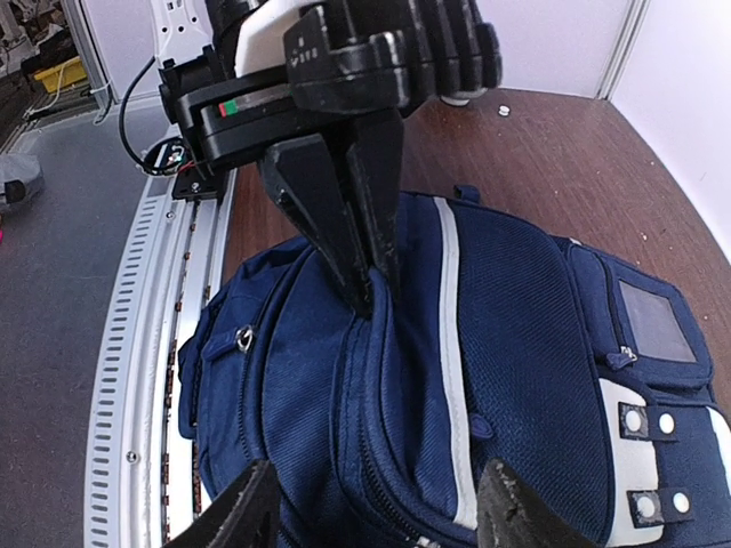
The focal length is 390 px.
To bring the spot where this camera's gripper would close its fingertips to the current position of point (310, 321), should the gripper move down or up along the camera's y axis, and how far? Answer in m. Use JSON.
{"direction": "up", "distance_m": 0.034}

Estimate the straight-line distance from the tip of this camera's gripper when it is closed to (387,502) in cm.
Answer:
2.0

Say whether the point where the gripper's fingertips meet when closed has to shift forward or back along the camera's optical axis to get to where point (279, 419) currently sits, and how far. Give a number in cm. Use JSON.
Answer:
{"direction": "forward", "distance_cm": 3.1}

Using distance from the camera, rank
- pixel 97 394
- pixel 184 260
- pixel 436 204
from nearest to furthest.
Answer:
pixel 436 204, pixel 97 394, pixel 184 260

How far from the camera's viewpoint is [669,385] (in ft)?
0.739

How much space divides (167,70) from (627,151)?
2.304ft

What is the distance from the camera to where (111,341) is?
32.2cm

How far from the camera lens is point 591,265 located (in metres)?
0.280

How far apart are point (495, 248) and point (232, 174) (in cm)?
37.3

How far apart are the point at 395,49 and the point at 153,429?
0.344 m

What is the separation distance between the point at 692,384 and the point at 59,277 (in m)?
0.648

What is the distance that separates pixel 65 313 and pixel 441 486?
0.425 metres

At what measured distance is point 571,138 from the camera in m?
0.553

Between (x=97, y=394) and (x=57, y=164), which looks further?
(x=57, y=164)

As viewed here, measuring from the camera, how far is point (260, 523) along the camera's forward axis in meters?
0.076

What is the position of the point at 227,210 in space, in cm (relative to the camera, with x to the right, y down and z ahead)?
(-16.6, -7.1, 42.7)

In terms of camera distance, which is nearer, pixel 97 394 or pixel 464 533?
pixel 464 533

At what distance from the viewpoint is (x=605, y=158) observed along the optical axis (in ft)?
1.745

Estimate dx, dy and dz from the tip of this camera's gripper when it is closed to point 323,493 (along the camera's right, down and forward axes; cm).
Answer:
(-1.7, 1.8, 1.9)

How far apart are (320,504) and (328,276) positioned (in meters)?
0.096

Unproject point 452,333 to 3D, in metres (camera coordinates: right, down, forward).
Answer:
(0.034, 0.026, 0.157)

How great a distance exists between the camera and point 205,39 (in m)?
0.343

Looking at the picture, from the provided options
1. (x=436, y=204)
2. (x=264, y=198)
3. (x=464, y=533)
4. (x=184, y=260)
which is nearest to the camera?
(x=464, y=533)

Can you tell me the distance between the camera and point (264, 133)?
0.120 m

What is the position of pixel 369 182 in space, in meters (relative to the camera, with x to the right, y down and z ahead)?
(-0.001, -0.032, 0.138)

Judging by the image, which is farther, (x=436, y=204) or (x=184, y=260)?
(x=184, y=260)

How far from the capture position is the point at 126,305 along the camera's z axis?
347 mm
